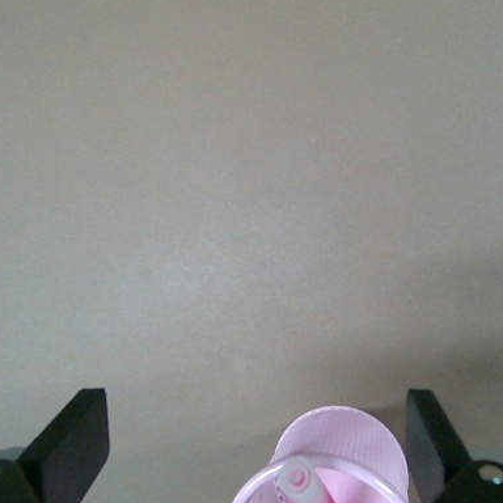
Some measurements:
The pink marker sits 2.4 inches from the gripper's fingertips.
